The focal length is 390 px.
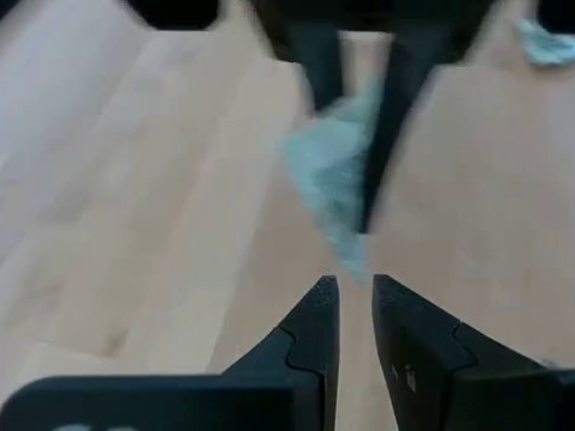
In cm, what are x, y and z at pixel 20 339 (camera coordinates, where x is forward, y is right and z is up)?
(20.6, -13.5, -6.3)

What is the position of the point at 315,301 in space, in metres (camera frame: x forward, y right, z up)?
(0.087, 0.006, -0.019)

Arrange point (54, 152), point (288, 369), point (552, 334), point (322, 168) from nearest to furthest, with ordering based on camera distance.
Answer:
point (288, 369) → point (322, 168) → point (552, 334) → point (54, 152)

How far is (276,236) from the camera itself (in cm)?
21.3

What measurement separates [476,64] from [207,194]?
20.1 centimetres

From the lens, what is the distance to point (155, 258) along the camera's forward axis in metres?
0.218

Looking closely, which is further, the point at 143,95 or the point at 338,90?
the point at 143,95

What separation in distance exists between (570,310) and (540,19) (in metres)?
0.126

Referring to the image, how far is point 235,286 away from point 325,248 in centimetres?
5.0

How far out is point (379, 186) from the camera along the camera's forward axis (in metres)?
0.106

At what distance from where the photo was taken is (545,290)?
0.174 m

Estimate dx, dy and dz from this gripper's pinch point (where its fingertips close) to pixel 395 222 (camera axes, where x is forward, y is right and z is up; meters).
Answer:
(0.097, 0.040, 0.017)

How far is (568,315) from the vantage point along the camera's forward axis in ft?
0.546

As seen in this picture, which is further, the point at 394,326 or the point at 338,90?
the point at 338,90

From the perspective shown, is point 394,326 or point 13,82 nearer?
point 394,326

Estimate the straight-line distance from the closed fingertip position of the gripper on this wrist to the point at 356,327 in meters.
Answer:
0.080

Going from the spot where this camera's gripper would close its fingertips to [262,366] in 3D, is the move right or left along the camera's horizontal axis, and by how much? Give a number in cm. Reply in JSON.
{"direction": "left", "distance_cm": 2.2}

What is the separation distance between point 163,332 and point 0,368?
8.2cm

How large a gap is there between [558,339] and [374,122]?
139 mm

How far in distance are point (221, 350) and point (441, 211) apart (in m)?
0.134

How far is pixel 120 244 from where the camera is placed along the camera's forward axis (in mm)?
226

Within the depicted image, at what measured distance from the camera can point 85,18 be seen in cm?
36.1

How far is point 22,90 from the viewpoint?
317mm

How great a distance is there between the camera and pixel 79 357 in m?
0.195

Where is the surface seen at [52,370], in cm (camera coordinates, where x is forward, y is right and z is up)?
(19.4, -11.3, -7.5)

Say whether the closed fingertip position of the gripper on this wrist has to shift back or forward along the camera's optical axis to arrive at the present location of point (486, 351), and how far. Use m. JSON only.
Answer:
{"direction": "back", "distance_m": 0.047}

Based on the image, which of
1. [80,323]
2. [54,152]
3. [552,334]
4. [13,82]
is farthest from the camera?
[13,82]
